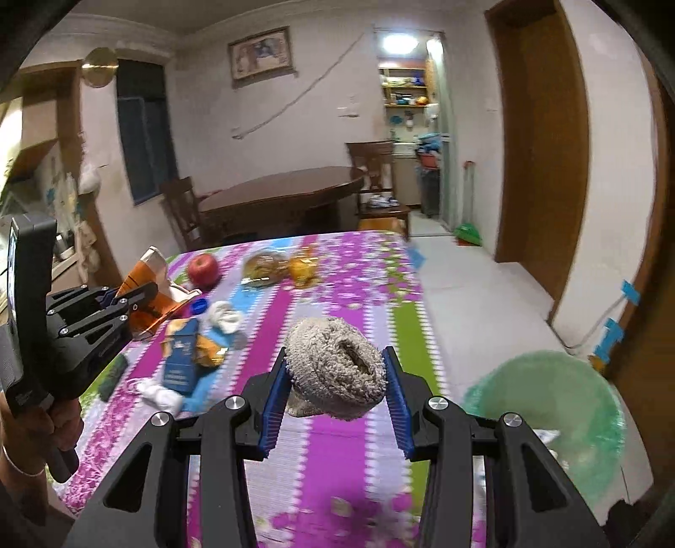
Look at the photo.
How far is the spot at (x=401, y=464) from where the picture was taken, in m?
Around 0.191m.
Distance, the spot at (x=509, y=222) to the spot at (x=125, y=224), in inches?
~115.9in
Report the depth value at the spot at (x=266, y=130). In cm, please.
203.7cm from the camera.
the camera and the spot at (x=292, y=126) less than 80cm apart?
no
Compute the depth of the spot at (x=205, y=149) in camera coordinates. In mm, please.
Maybe 2105mm.
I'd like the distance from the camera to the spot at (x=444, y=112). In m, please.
Maybe 1.997m.
